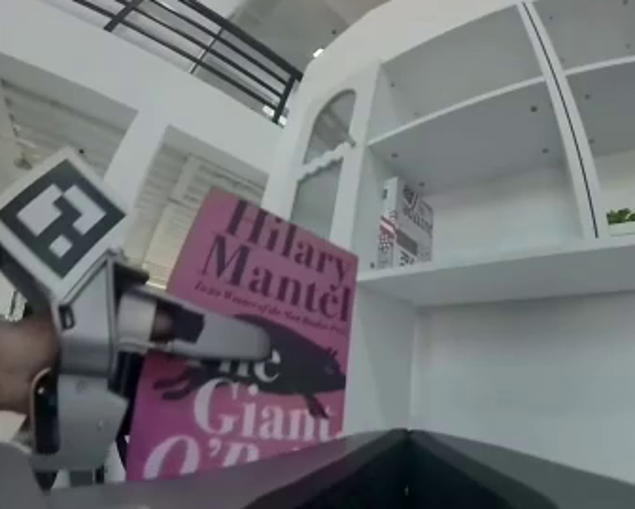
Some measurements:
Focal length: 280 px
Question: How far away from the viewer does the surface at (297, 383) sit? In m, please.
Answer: 0.223

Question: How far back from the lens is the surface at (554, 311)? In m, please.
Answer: 0.421

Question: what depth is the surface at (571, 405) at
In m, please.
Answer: 0.337

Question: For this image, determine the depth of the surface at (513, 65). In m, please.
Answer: 0.581

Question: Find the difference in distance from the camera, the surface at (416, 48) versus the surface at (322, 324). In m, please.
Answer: 0.392

